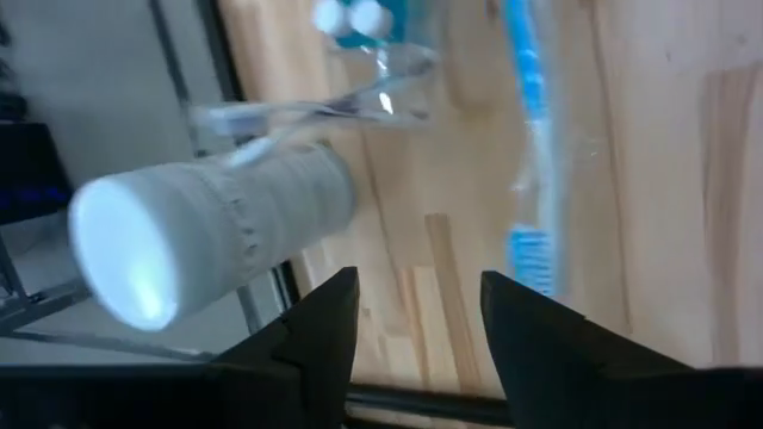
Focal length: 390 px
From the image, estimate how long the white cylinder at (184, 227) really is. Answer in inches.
~8.9 inches
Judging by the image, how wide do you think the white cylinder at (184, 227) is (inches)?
~3.6 inches
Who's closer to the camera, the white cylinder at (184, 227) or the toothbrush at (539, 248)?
The white cylinder
